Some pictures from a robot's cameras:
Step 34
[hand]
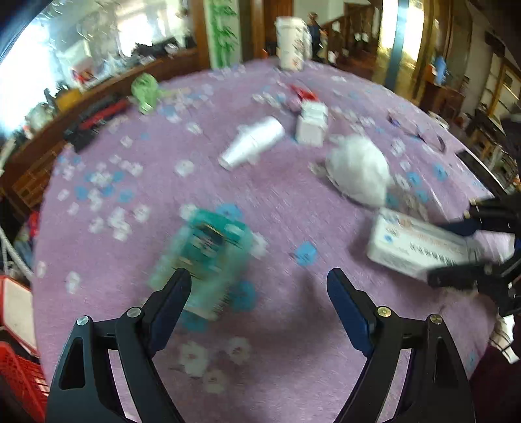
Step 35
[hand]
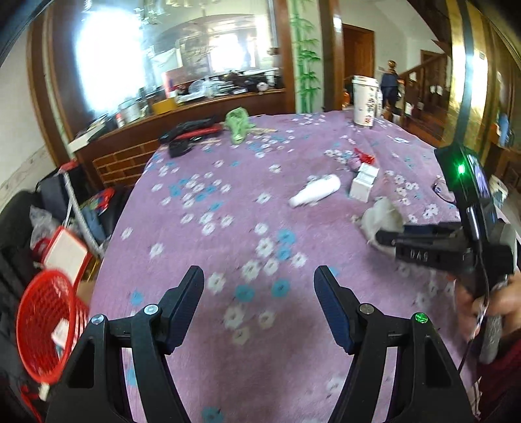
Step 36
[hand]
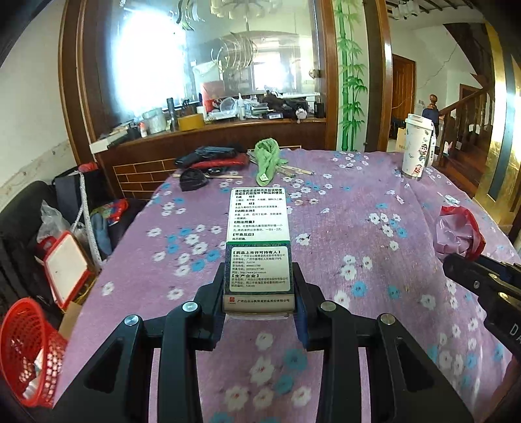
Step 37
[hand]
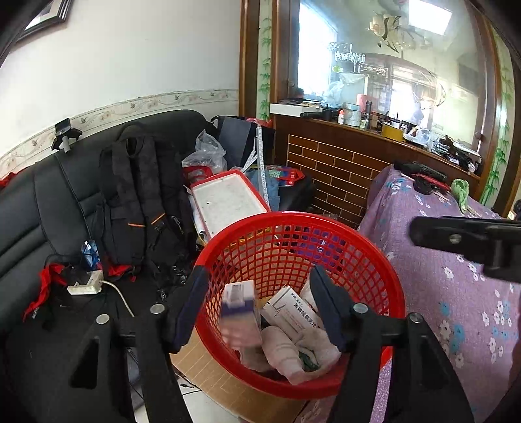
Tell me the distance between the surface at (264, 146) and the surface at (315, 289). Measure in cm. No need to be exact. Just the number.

108

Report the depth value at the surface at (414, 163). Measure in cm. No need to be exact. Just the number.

53

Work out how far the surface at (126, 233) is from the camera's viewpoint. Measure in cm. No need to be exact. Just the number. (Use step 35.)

29

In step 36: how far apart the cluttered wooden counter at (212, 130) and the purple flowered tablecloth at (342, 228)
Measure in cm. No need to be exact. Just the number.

61

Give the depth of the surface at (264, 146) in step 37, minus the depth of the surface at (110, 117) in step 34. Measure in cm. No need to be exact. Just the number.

73

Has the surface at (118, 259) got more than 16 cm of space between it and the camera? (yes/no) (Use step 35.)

yes

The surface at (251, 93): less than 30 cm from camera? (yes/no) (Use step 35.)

no

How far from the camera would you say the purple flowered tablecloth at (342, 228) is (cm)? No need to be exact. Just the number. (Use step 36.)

31

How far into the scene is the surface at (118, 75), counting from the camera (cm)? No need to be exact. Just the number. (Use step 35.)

68

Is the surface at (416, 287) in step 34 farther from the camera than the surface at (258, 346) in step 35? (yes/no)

no

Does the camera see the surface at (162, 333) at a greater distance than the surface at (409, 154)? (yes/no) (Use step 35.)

no

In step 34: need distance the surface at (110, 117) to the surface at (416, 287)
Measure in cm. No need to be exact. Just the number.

65

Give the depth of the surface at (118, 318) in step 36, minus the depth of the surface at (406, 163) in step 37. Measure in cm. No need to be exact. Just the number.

-33

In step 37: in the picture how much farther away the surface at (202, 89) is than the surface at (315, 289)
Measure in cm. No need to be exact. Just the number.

103

